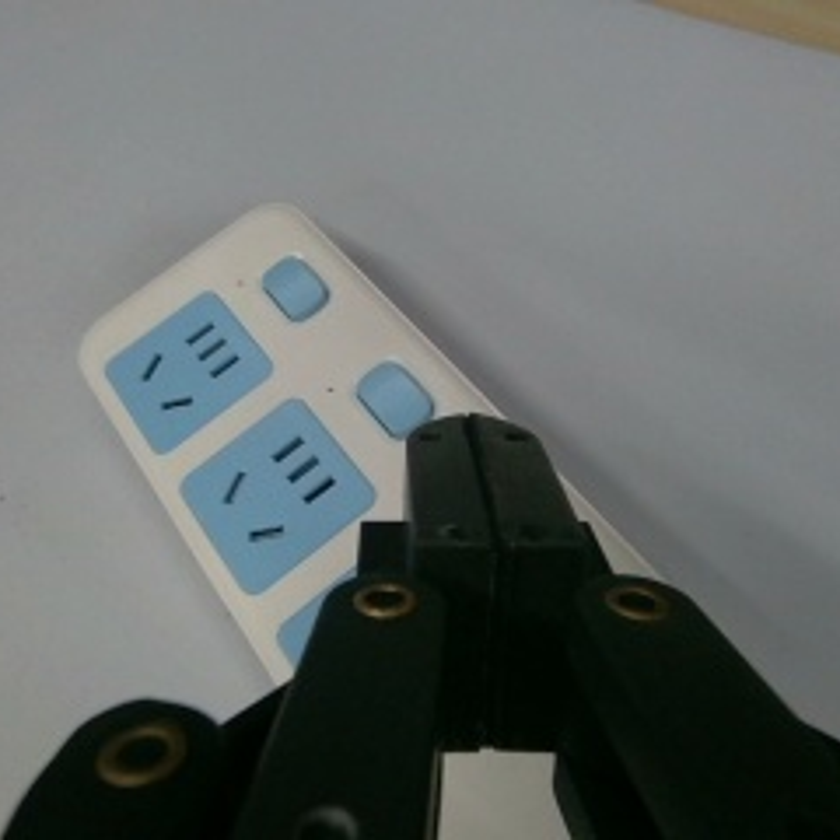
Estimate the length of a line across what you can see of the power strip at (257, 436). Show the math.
Real span ~ 6.9 cm
Opposite edges: (176, 515), (393, 306)
Span in the image = sqrt((393 - 176)**2 + (515 - 306)**2) = 301 px
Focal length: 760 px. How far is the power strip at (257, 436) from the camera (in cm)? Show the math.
Depth = focal length * real span / span in the image = 760 * 6.9 / 301 = 17.4 cm
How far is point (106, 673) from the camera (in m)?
0.185
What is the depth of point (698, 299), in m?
0.195
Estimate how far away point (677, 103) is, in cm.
22.5
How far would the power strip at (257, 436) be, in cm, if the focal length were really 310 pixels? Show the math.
Depth = focal length * real span / span in the image = 310 * 6.9 / 301 = 7.1 cm
